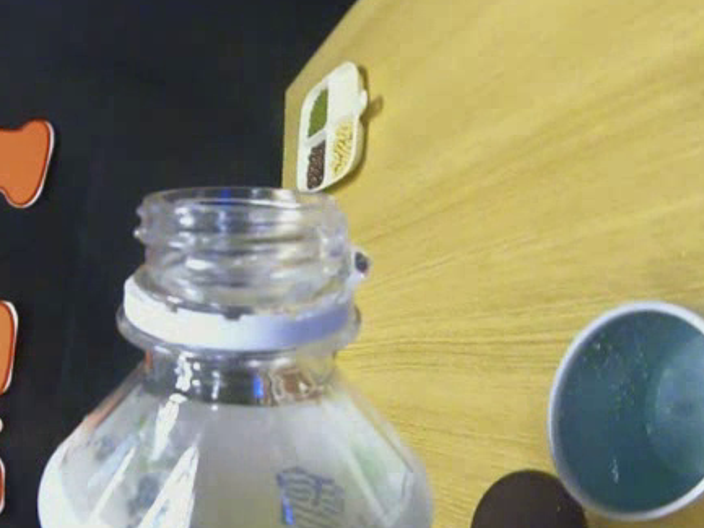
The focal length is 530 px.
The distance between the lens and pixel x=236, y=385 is 7.4 centimeters.
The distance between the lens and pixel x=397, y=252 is 49.1 centimeters.
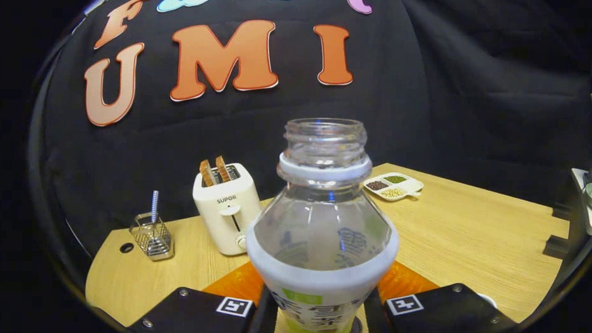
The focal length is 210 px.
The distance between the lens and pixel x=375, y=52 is 74.3 centimeters.
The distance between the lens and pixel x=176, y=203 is 57.6 centimeters.
